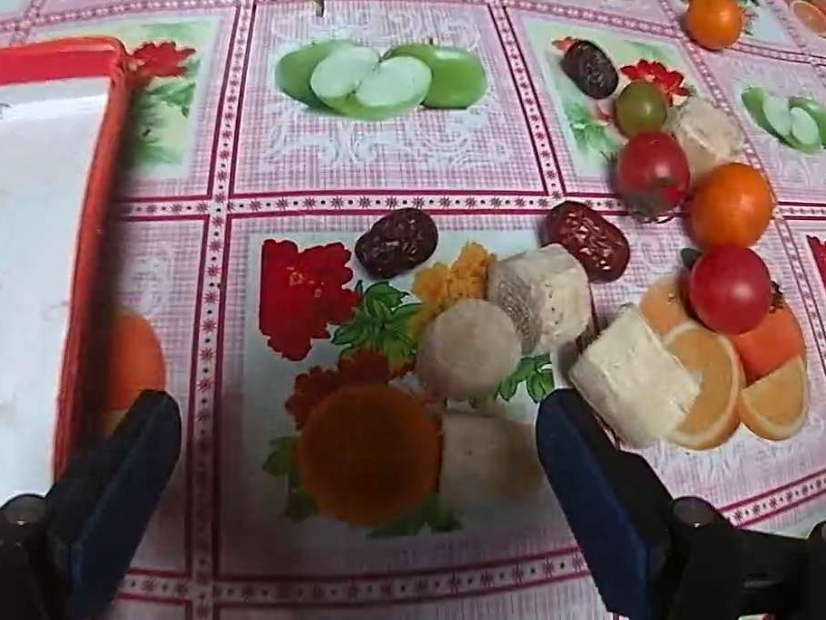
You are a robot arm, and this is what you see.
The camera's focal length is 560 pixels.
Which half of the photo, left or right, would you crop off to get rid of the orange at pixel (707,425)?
right
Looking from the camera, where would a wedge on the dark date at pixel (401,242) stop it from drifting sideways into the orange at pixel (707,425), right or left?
right
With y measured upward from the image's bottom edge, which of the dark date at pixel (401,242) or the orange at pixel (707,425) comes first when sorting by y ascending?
the orange
